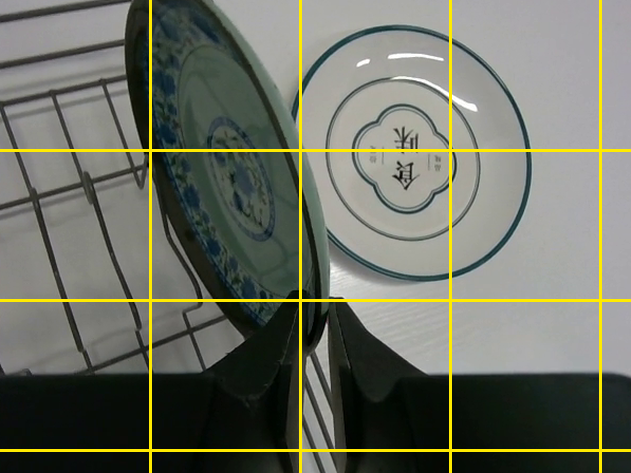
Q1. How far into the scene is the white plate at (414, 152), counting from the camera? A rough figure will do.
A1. The depth is 339 millimeters.

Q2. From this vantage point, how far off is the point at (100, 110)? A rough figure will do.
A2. The depth is 289 millimeters.

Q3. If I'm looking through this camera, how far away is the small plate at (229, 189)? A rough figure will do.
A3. 188 millimeters from the camera.

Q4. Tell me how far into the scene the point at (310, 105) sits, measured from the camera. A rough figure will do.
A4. Estimated at 324 millimeters.

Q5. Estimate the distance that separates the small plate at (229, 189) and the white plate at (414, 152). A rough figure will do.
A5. Roughly 198 millimeters.

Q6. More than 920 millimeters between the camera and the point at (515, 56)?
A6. no

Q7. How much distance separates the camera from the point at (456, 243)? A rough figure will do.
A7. Close to 334 millimeters.

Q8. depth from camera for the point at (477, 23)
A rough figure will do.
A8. Roughly 375 millimeters from the viewpoint.

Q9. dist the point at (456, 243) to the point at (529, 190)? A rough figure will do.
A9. They're about 79 millimeters apart.

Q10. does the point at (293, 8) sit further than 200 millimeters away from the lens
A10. yes

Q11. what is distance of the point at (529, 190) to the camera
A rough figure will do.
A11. Around 344 millimeters.

